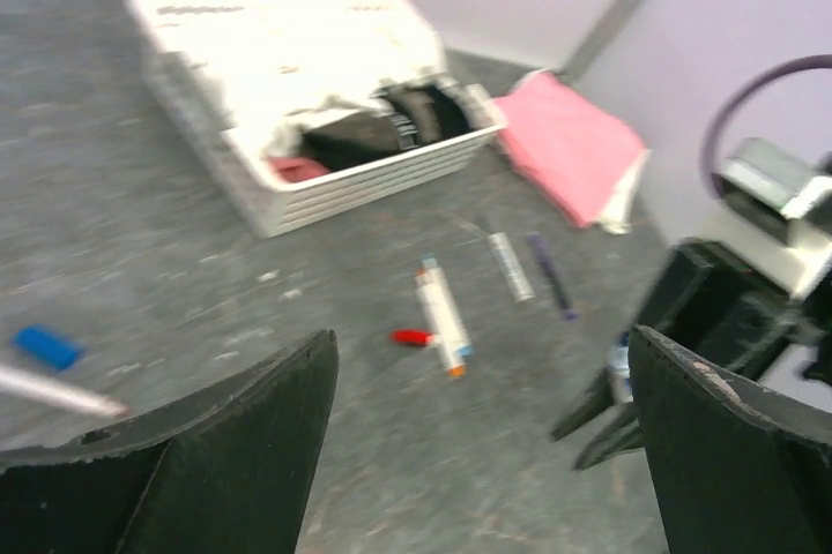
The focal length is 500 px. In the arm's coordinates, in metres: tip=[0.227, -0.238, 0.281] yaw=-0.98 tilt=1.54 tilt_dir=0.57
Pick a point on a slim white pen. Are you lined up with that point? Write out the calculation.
Slim white pen: at (16, 381)
Going straight down, the gripper lands at: (282, 515)
Gap right in the image: about -0.168 m
Gap up in the image: about 0.055 m
Image right, in the arm's axes = (cos(yaw), sin(yaw)) = (cos(-0.98), sin(-0.98)) = (0.557, -0.830)
Image up, in the arm's axes = (-sin(yaw), cos(yaw)) = (0.830, 0.557)
Move = gap right * image right + gap up * image up = -0.168 * (0.557, -0.830) + 0.055 * (0.830, 0.557) = (-0.048, 0.170) m
New position = tip + move = (0.227, -0.238) + (-0.048, 0.170) = (0.179, -0.068) m
Length of the move = sqrt((-0.048)^2 + 0.170^2) = 0.177 m
Lined up (within 0.02 m)? 0.177 >= 0.02, so no
